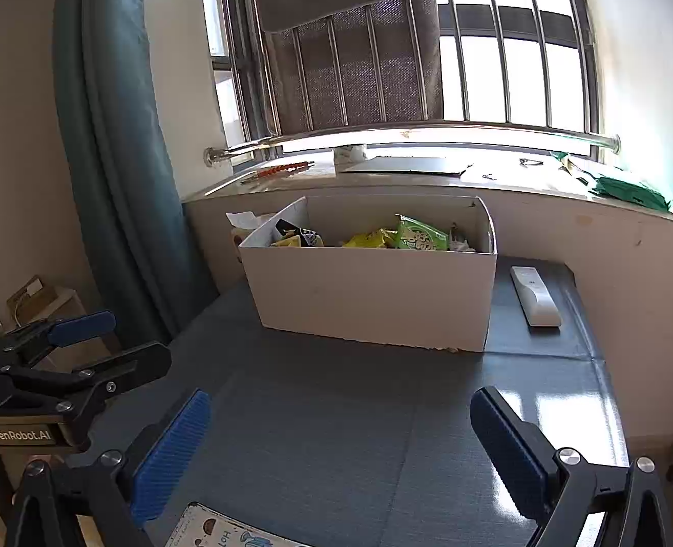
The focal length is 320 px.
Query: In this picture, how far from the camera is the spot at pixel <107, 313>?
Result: The spot at pixel <107, 313> sits about 20.0cm away.
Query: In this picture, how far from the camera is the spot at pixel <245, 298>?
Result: The spot at pixel <245, 298> sits about 49.3cm away.
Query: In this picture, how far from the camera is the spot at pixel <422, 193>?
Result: The spot at pixel <422, 193> sits about 52.4cm away.
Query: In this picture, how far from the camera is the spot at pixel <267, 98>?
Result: The spot at pixel <267, 98> sits about 99.9cm away.
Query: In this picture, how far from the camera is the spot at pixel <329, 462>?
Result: The spot at pixel <329, 462> sits about 23.1cm away.
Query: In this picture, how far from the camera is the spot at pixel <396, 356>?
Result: The spot at pixel <396, 356> sits about 33.6cm away.
